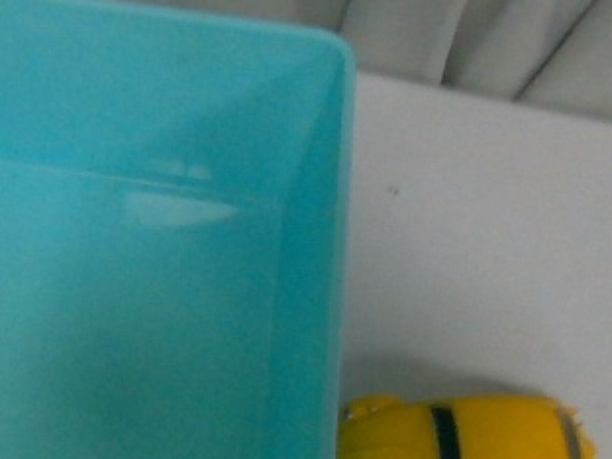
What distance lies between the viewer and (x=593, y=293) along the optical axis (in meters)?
0.393

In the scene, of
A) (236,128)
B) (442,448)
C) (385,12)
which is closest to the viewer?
(442,448)

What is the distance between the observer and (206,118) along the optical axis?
0.332 metres

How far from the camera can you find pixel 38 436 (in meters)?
0.298

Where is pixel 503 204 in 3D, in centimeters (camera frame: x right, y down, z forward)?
(9.7, -1.1, 40.9)

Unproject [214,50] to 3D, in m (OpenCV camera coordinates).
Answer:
(-0.035, -0.068, 0.302)

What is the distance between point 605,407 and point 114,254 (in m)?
0.231

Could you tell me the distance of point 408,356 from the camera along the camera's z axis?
354 mm

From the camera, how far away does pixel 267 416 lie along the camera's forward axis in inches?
12.62

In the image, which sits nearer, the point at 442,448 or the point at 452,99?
the point at 442,448

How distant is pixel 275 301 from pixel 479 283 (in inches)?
3.95

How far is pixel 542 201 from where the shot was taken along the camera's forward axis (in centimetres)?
41.5

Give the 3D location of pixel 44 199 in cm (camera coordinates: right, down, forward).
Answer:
(-12.2, -1.4, 35.6)

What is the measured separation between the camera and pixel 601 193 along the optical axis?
0.425 m

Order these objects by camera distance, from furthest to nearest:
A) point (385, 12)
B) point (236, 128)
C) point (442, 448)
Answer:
1. point (385, 12)
2. point (236, 128)
3. point (442, 448)

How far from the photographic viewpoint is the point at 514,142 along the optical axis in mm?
432

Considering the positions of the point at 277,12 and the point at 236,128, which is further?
the point at 277,12

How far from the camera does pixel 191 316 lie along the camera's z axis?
34.0 centimetres

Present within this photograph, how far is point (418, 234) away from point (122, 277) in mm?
144

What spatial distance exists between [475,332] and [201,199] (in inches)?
5.57

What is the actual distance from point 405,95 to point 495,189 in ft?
0.229

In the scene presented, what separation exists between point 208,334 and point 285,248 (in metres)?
0.053
